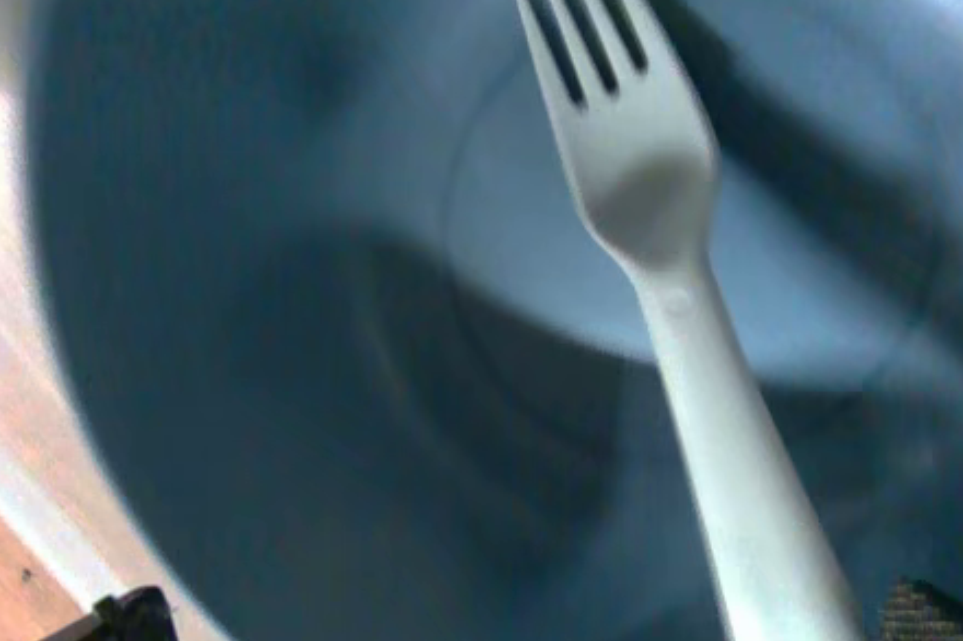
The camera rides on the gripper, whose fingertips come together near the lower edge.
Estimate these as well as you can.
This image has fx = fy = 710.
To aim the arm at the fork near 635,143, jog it 2.1 centimetres right and 5.5 centimetres up.
